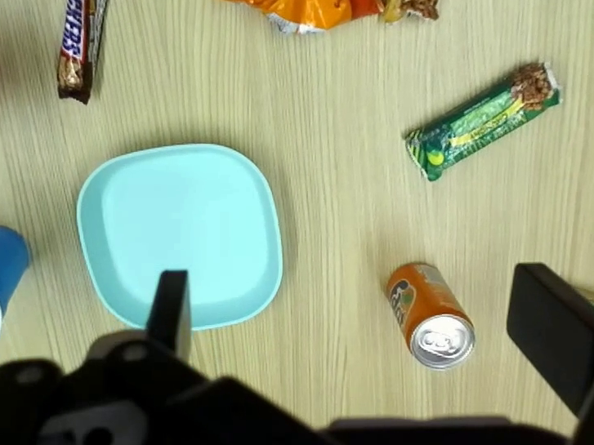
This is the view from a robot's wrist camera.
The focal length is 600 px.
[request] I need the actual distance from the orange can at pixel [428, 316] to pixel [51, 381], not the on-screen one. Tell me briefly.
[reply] Estimated: 43.2cm.
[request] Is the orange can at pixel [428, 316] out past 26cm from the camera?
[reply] yes
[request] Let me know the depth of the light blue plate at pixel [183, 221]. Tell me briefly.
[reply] 57.3cm or so.
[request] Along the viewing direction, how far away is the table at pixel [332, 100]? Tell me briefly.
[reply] 54.3cm.
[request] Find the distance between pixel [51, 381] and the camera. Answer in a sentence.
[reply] Pixel [51, 381] sits about 10.2cm away.
